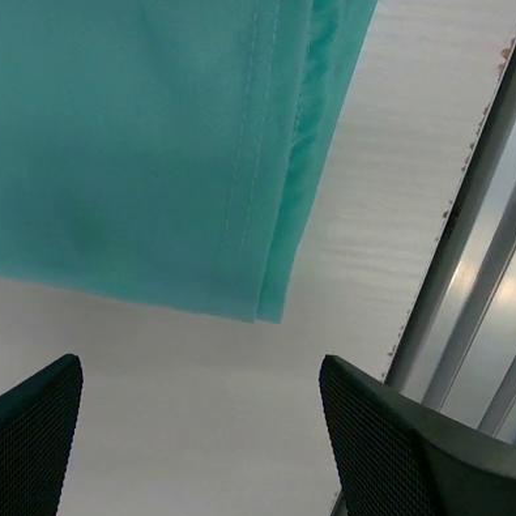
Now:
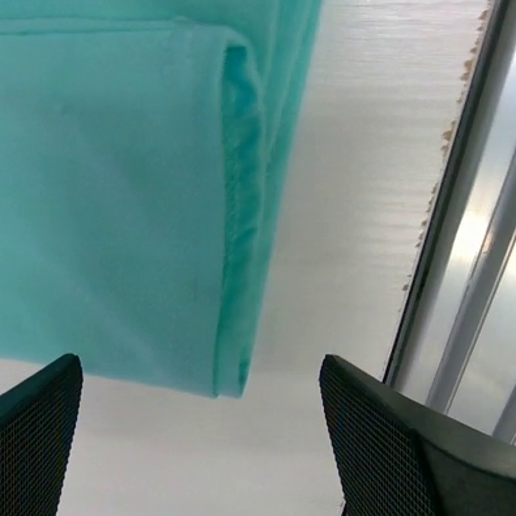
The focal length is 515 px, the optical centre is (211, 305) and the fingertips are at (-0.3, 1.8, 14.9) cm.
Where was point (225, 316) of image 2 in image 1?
[279, 227]
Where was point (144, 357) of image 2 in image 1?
[180, 277]
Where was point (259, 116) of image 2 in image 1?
[338, 11]
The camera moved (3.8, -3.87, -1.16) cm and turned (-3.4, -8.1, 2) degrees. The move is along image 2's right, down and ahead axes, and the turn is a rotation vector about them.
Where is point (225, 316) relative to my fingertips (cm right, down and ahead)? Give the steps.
Match in image 1: (279, 227)
Lens distortion: small
Corrected for the turn = (279, 227) rotated by (3.4, 8.1, -2) degrees = (353, 189)
Disparity in x = 353 − 225 = 128 px
Pixels from centre = 353 − 211 = 142 px
Depth = (focal length × move right − pixels from centre × move ahead) ÷ disparity = (515 × 3.8 − 142 × (-1.16)) ÷ 128 = (1957 − (-164.72)) ÷ 128 = 2121.72 ÷ 128 = 16.6 cm
Right of the camera = (x − centre x) × depth ÷ focal length = (225 − 211) × 16.6 ÷ 515 = 0.5 cm
Down from the camera = (y − centre y) × depth ÷ focal length = (316 − 305) × 16.6 ÷ 515 = 0.4 cm
From the fingertips = (right, down, depth) − fingertips = (0.5, 0.4, 16.6) − (-0.3, 1.8, 14.9) = (0.8, -1.4, 1.7) cm
Would the fingertips close on that exact spot? no
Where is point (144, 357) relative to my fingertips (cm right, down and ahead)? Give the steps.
Match in image 1: (180, 277)
Lens distortion: small
Corrected for the turn = (180, 277) rotated by (3.4, 8.1, -2) degrees = (251, 246)
Disparity in y = 246 − 357 = -111 px
Pixels from centre = 246 − 305 = -59 px
Depth = (focal length × move down − pixels from centre × move ahead) ÷ disparity = (515 × (-3.87) − (-59) × (-1.16)) ÷ (-111) = (-1993.05 − 68.44) ÷ (-111) = -2061.49 ÷ (-111) = 18.6 cm
Right of the camera = (x − centre x) × depth ÷ focal length = (144 − 211) × 18.6 ÷ 515 = -2.4 cm
Down from the camera = (y − centre y) × depth ÷ focal length = (357 − 305) × 18.6 ÷ 515 = 1.9 cm
From the fingertips = (right, down, depth) − fingertips = (-2.4, 1.9, 18.6) − (-0.3, 1.8, 14.9) = (-2.1, 0.1, 3.7) cm
Would the fingertips close on that exact spot? no
